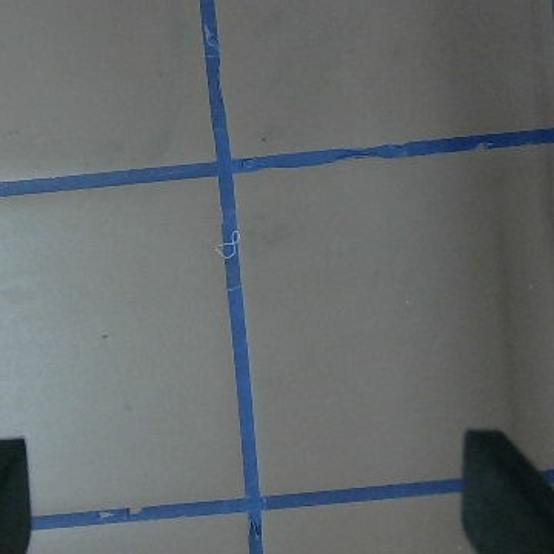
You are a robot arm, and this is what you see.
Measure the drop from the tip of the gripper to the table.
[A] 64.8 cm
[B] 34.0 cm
B
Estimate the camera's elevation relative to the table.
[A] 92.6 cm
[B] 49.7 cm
B
